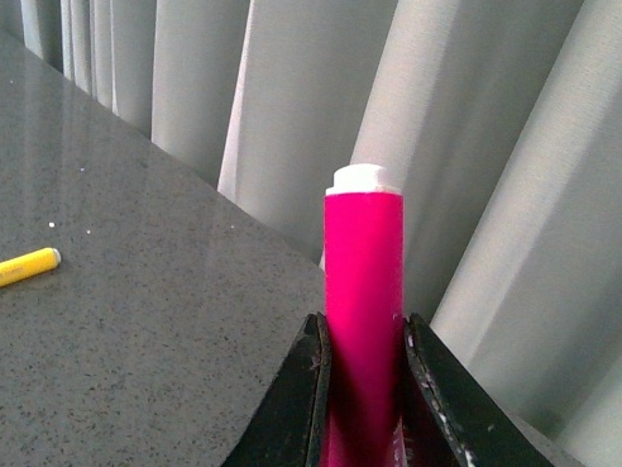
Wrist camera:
<question>Along the viewing direction, how far away is pixel (224,289)? Give it in cm. Leave out the unit.</question>
<answer>41.4</answer>
<question>Along the viewing direction, how far away is pixel (542,104)? Give it in cm. Leave out the unit.</question>
<answer>30.2</answer>
<question>Along the viewing direction, how far away is pixel (449,292)? Give it in cm. Leave out the unit.</question>
<answer>39.7</answer>
